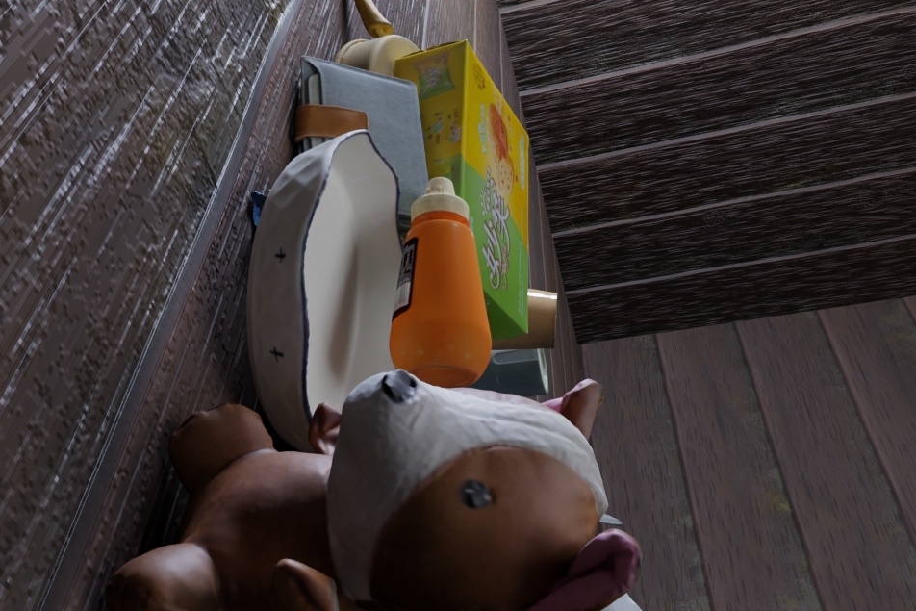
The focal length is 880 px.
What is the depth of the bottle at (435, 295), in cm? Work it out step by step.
Endpoints: (451, 181), (420, 379)
Real size ≈ 13.5 cm
Size in the image = √((451 − 420)² + (379 − 181)²) = 200 px
Distance from the camera = focal length × real size / size in the image = 880 × 13.5 / 200 = 59.4 cm
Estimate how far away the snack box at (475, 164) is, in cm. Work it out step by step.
Endpoints: (431, 48), (526, 333)
Real size ≈ 25.6 cm
Size in the image = √((526 − 431)² + (333 − 48)²) = 300 px
Distance from the camera = focal length × real size / size in the image = 880 × 25.6 / 300 = 75.1 cm
